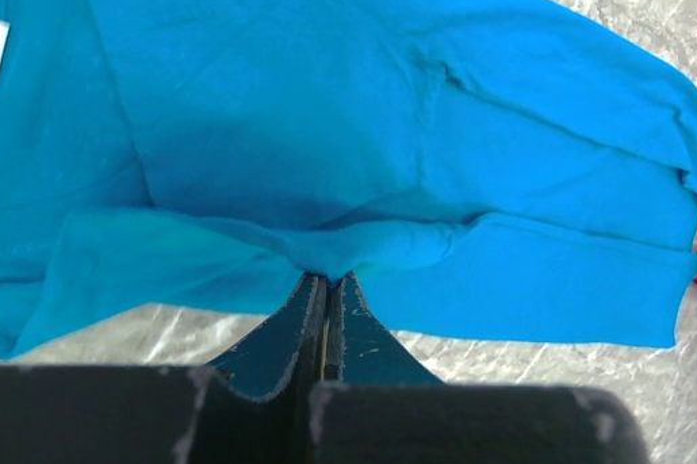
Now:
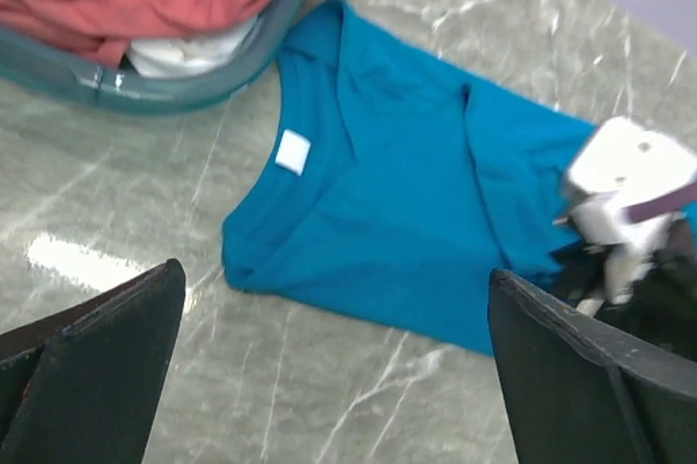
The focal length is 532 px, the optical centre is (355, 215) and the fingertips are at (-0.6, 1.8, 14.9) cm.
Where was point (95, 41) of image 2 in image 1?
out of view
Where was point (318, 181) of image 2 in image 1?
[30, 97]
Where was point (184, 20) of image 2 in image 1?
out of view
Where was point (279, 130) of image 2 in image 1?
out of view
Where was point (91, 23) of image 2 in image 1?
out of view
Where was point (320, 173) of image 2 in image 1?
[29, 82]
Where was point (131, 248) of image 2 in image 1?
out of view
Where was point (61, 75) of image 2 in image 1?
out of view
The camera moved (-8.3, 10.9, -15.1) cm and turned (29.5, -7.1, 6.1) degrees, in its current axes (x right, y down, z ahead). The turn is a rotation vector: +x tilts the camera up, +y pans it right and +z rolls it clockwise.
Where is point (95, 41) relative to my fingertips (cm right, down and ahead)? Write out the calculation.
Same point in image 1: out of view, so can't triangulate
Estimated depth: about 32.8 cm
Right of the camera: about -16.2 cm
Down from the camera: about -10.9 cm
Offset = (right, down, depth) - fingertips = (-16.2, -10.9, 32.8) - (-0.6, 1.8, 14.9) = (-15.6, -12.7, 17.9) cm
If I closed now, would that point be between the fingertips? no
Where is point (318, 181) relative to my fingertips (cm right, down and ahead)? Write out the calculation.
Same point in image 1: (30, 97)
Lens distortion: small
Corrected for the turn = (30, 97) rotated by (-29.5, 7.1, -6.1) degrees = (110, 408)
Shift in y = 408 - 181 = 227 px
Pixels from centre = 408 - 215 = 193 px
Depth = (focal length * move down - pixels from centre * move ahead) / shift = (532 * 10.9 - 193 * (-15.1)) / 227 = (5798.8 - (-2914.3)) / 227 = 8713.1 / 227 = 38.4 cm
Right of the camera = (x - centre x) * depth / focal length = (318 - 355) * 38.4 / 532 = -2.7 cm
Down from the camera = (y - centre y) * depth / focal length = (181 - 215) * 38.4 / 532 = -2.5 cm
Offset = (right, down, depth) - fingertips = (-2.7, -2.5, 38.4) - (-0.6, 1.8, 14.9) = (-2.1, -4.3, 23.5) cm
If I closed now, would that point be between the fingertips? no
